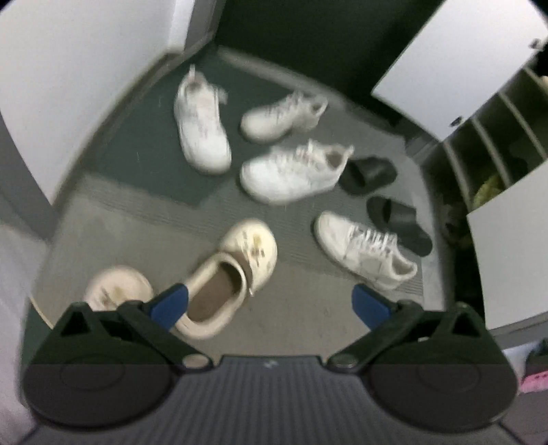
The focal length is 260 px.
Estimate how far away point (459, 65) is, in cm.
54.4
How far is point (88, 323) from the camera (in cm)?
6.6
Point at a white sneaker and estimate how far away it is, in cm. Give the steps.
Position in the image: (368, 252)
Opposite edges: (350, 271), (376, 231)
Size in pixels = sqrt((376 - 350)^2 + (271 - 231)^2) = 48 px
True size: about 11.2 cm
Distance from the camera = focal length * true size / size in pixels = 260 * 11.2 / 48 = 60.7 cm
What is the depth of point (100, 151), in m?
0.484
